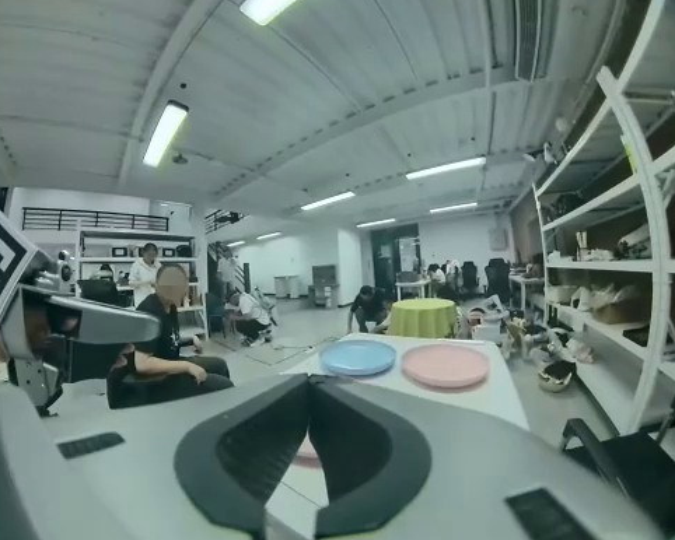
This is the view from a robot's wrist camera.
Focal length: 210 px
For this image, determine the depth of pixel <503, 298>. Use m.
I'd say 3.959 m.
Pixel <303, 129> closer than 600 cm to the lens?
Yes
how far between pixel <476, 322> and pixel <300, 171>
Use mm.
About 3576 mm, straight-line.
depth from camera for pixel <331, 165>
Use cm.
I'd estimate 345.9 cm.
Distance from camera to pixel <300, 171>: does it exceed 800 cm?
No
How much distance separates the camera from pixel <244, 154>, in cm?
That's 275.0 cm.
